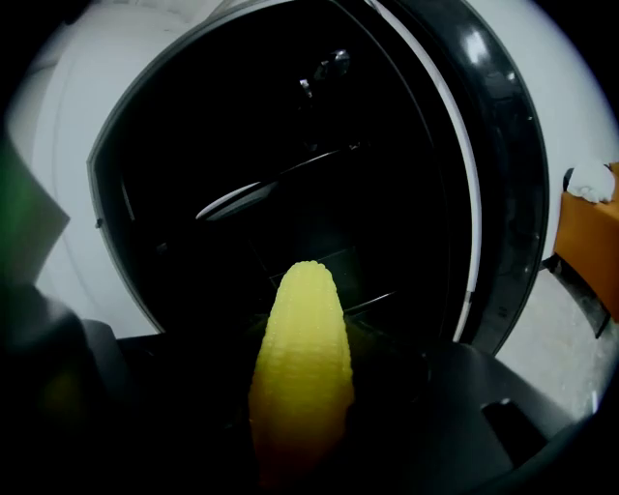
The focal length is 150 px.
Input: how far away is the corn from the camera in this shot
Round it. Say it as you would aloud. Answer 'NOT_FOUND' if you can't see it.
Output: Seven centimetres.
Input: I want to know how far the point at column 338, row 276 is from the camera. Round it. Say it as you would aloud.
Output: Forty-three centimetres.
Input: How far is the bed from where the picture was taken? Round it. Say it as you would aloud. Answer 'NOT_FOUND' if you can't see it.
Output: NOT_FOUND
